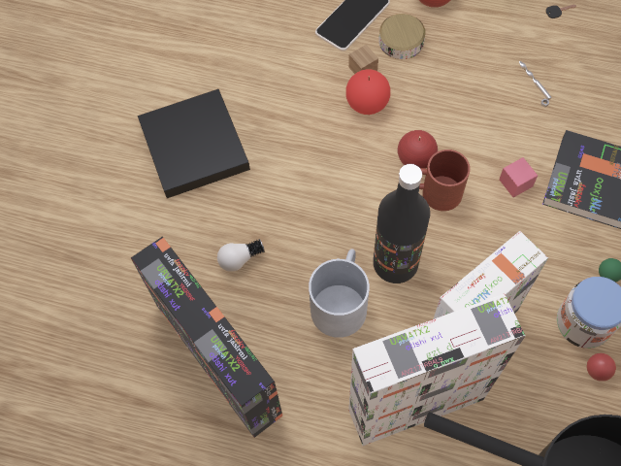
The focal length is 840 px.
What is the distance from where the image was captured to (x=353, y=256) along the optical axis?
1342mm

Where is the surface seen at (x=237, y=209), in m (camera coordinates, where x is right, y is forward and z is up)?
(-0.126, 1.450, 0.041)

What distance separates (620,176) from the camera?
1431mm

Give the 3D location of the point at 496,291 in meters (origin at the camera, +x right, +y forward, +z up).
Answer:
(0.252, 1.143, -0.080)

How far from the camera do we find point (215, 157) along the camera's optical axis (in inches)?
57.58

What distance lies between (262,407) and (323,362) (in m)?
0.183

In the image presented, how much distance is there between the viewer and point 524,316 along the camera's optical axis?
135.5 cm

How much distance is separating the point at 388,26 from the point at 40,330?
81.9 cm

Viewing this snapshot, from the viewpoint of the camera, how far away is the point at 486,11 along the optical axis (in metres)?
1.617

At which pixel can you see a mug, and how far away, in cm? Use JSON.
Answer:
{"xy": [339, 296], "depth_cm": 137.3}

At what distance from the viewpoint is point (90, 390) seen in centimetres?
132.2

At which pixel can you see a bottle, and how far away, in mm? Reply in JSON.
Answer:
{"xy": [401, 228], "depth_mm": 1208}

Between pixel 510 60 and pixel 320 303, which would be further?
pixel 510 60

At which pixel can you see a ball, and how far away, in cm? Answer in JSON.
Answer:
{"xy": [601, 367], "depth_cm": 127.5}

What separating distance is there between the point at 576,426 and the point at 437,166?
47.9 cm

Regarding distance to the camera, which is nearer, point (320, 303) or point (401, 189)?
point (401, 189)

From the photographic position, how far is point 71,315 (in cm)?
137.6

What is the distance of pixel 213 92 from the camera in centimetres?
152.0

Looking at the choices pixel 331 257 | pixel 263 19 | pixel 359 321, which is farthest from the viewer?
pixel 263 19

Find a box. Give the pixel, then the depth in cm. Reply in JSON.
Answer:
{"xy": [210, 337], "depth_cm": 114.3}

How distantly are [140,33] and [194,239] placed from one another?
45.5cm
